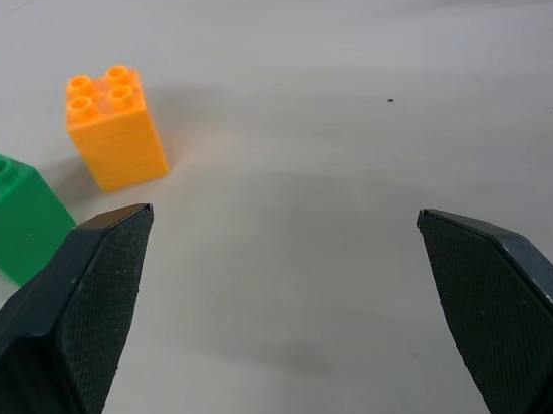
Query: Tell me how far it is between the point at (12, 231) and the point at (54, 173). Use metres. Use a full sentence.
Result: A straight line from the point at (12, 231) to the point at (54, 173) would be 0.063 m long.
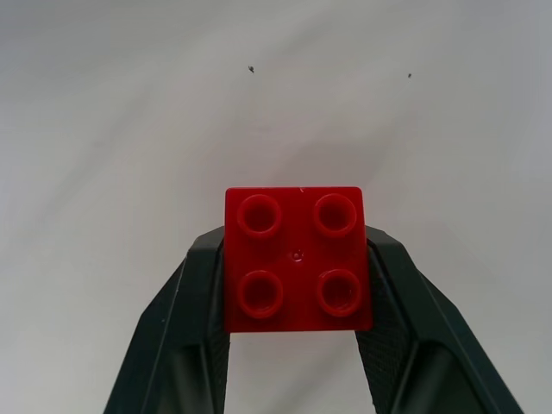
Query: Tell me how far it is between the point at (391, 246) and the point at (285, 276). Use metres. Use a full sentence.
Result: A straight line from the point at (391, 246) to the point at (285, 276) would be 0.025 m long.
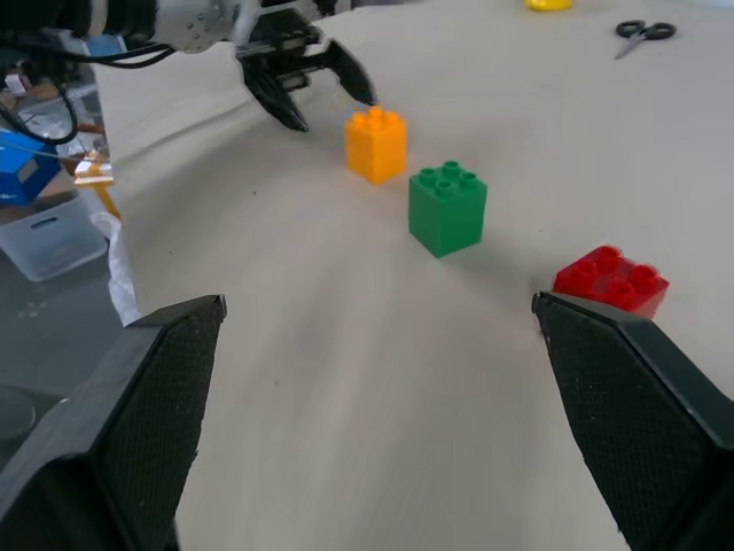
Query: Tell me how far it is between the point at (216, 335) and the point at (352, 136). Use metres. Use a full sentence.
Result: A straight line from the point at (216, 335) to the point at (352, 136) would be 0.239 m long.
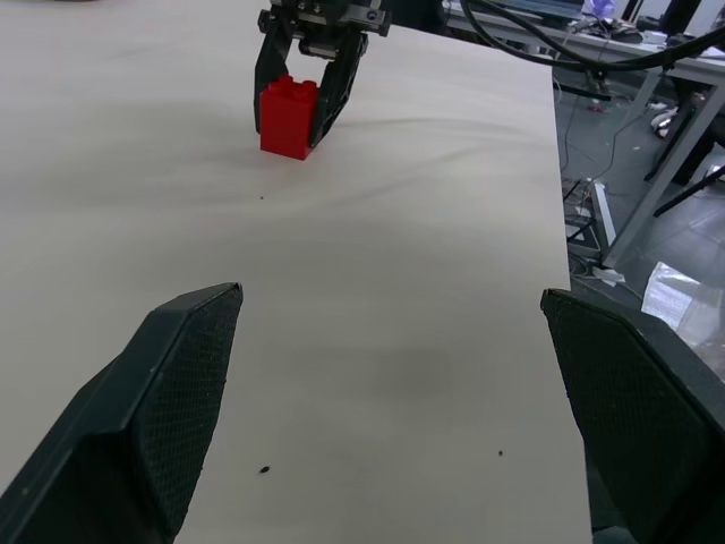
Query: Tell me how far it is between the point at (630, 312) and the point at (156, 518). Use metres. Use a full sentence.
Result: A straight line from the point at (630, 312) to the point at (156, 518) would be 0.083 m long.
